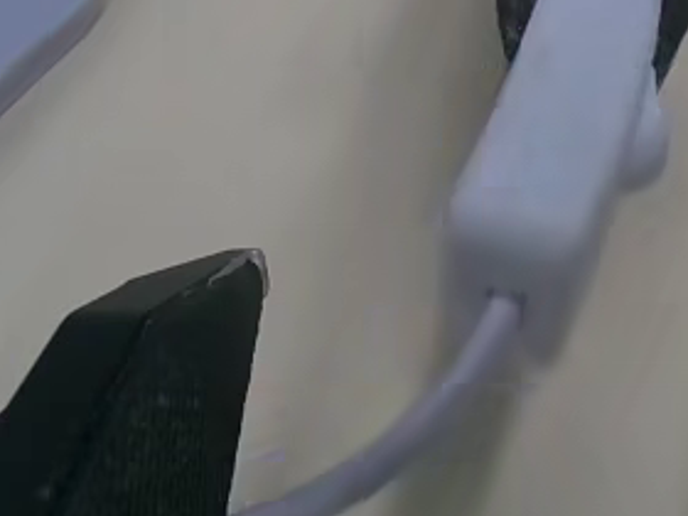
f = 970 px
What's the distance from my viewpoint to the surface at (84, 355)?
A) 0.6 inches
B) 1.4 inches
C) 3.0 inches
C
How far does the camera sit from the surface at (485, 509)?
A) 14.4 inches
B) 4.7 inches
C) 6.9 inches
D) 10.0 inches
C
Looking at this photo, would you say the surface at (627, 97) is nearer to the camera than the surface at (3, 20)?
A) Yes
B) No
A
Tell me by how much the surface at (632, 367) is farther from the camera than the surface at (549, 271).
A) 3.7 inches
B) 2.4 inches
A
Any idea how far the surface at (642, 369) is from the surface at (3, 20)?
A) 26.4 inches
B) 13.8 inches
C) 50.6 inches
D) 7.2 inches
D
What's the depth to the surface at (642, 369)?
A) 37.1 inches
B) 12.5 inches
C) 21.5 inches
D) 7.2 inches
D
